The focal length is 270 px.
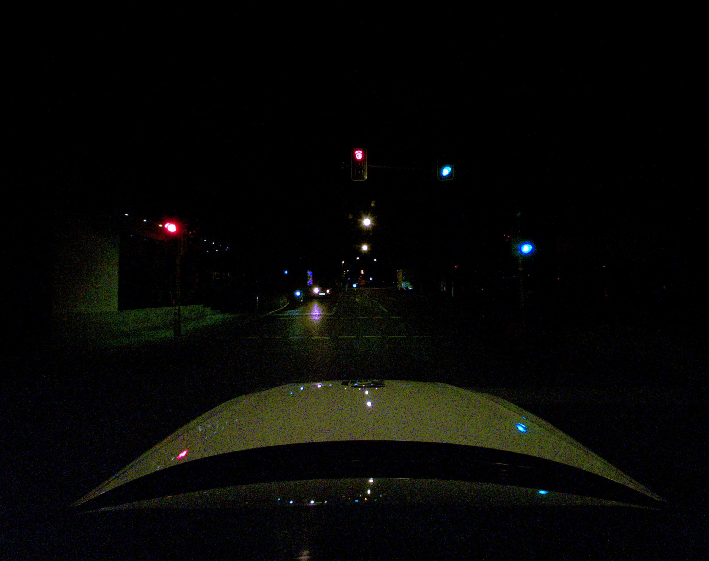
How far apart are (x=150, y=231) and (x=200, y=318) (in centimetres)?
381

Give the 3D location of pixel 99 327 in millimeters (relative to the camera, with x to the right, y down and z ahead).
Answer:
(-6668, 1236, 6804)

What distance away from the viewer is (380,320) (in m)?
10.4

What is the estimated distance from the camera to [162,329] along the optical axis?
833 centimetres

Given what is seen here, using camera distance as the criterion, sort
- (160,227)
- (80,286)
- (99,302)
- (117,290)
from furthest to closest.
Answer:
(160,227)
(117,290)
(99,302)
(80,286)

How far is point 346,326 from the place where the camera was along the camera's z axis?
9.02 m

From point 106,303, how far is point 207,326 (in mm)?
2706

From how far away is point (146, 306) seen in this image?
8.21 meters

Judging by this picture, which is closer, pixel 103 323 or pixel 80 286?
pixel 80 286

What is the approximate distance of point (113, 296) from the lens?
7226 millimetres

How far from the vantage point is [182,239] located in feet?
25.7

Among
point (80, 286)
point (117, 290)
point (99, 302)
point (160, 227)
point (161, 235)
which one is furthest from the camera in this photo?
point (161, 235)

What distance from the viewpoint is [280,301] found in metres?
15.5

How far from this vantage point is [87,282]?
21.5 feet

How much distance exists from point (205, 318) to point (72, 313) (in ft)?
15.3

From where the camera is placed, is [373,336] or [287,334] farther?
[287,334]

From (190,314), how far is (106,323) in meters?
3.38

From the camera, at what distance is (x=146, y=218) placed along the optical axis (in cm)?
694

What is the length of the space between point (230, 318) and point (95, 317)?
4313 mm

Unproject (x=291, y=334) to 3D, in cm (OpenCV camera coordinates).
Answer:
(-203, 162, 790)

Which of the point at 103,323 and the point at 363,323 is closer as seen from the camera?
the point at 103,323

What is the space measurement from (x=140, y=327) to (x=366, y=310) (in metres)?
9.37

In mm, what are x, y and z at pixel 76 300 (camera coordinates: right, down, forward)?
(-6682, 505, 6268)
